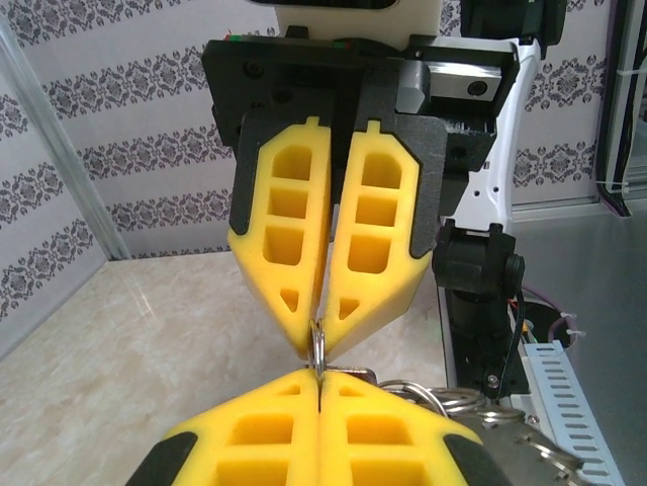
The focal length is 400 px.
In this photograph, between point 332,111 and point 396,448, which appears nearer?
point 396,448

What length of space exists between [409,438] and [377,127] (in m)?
0.082

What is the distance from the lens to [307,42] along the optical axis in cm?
12.8

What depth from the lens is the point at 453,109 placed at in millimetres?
137

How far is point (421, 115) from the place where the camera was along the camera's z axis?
11.4 cm

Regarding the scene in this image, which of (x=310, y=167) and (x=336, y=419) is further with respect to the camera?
(x=310, y=167)

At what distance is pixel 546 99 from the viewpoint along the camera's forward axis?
2.047 ft

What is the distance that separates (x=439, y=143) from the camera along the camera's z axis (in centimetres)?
11.2

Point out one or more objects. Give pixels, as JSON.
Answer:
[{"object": "keyring", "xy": [317, 350]}]

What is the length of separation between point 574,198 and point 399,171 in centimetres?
72.8

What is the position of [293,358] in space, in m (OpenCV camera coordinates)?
(-0.030, 0.147, 0.521)

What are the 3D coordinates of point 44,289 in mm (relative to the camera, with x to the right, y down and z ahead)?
(-545, 85, 789)

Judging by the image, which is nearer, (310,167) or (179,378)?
(310,167)

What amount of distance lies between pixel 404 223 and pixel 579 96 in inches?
26.65

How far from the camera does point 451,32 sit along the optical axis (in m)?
0.604

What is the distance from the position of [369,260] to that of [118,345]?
627 millimetres

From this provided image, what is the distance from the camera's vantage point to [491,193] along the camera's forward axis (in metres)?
0.396

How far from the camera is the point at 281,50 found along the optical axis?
0.123 m
